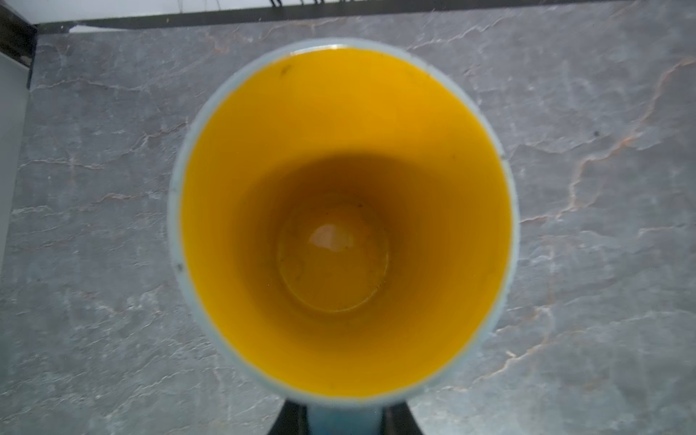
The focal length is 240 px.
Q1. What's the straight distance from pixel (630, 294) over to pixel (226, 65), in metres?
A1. 0.366 m

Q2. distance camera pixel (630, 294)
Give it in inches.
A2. 7.0 in

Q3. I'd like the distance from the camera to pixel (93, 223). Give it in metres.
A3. 0.207 m

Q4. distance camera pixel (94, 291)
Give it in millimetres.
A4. 200 mm

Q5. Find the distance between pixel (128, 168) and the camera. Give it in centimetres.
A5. 21.2 cm

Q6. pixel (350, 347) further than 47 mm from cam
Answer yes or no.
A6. yes

